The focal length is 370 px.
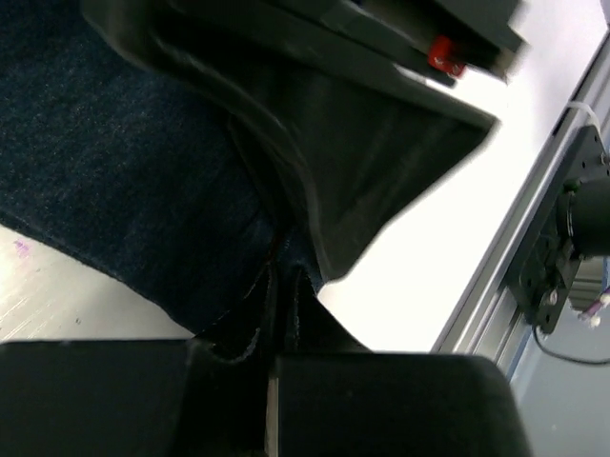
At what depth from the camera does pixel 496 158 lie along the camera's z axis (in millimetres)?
272

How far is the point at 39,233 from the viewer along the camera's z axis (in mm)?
116

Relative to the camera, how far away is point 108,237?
126 millimetres

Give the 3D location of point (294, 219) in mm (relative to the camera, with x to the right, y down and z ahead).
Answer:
(-4, -5, 152)

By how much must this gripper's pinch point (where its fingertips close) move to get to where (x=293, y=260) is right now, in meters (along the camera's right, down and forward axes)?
(0.002, -0.006, -0.002)

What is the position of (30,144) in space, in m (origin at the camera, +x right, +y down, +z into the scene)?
(-0.085, -0.027, 0.116)

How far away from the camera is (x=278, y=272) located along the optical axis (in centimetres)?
13.7

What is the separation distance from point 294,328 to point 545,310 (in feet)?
0.903

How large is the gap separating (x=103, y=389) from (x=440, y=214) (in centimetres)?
22.8

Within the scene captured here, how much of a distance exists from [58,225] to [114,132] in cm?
3.6

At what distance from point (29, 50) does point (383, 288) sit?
0.589 ft

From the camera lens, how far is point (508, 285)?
269mm

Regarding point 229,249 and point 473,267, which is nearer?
point 229,249

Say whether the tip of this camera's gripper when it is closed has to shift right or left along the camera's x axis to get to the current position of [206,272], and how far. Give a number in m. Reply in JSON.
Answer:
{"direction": "left", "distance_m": 0.031}

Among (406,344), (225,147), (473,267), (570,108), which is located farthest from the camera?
(570,108)

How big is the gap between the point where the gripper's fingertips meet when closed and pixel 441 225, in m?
0.128

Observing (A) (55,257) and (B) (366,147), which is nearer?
(B) (366,147)

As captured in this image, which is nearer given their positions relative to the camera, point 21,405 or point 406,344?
point 21,405

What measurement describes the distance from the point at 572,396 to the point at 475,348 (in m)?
0.158

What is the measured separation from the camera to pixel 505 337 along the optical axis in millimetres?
268

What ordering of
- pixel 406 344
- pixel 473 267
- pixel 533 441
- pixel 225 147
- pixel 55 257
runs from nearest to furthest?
1. pixel 55 257
2. pixel 225 147
3. pixel 406 344
4. pixel 473 267
5. pixel 533 441

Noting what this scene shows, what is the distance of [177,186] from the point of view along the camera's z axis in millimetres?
136

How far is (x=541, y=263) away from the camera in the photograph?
282mm

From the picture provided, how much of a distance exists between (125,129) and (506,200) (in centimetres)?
26.1

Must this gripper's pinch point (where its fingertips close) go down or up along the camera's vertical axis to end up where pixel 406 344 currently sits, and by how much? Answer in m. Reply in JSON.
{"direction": "down", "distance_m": 0.047}

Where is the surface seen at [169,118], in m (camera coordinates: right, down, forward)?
(-0.049, -0.041, 0.136)

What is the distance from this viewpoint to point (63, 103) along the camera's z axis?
0.394 feet
